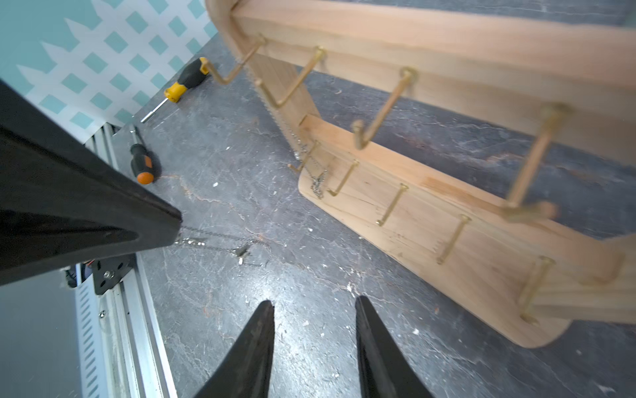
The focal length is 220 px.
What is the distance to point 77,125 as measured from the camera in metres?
0.52

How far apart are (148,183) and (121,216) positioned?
0.38 m

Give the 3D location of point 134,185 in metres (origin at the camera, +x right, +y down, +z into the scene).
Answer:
(-0.076, -0.003, 0.095)

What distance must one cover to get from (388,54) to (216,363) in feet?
1.00

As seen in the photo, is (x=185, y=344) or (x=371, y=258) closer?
(x=371, y=258)

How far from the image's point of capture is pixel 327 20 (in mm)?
89

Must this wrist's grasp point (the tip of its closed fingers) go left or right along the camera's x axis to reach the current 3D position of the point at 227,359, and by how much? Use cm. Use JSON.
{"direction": "left", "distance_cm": 2.6}

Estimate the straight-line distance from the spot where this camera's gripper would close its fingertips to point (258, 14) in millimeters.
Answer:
136

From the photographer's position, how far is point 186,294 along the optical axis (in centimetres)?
28.8

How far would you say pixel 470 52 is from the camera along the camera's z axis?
63 millimetres

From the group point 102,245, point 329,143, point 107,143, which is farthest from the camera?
point 107,143

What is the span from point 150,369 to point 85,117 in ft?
1.83

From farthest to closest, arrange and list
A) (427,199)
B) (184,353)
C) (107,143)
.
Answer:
(107,143), (184,353), (427,199)

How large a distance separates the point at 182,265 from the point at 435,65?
0.35m

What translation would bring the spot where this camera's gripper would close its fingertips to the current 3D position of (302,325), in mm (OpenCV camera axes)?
(-11, 76, 132)

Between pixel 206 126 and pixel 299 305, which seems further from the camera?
pixel 206 126

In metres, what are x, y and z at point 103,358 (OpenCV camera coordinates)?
(-0.277, 0.205, 0.294)

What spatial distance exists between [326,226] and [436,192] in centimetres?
13.7

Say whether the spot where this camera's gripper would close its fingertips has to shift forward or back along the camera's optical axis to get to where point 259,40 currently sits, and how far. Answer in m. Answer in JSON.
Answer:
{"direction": "forward", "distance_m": 0.021}

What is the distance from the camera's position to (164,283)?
1.006ft

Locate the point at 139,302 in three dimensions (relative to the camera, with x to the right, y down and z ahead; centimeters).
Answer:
(-24.3, 14.4, 31.2)

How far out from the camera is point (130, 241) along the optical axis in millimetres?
98

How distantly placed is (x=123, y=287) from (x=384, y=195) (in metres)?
0.39

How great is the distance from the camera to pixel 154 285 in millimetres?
311

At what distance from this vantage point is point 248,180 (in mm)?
323

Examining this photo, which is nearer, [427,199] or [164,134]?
[427,199]

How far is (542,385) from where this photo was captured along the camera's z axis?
0.524 ft
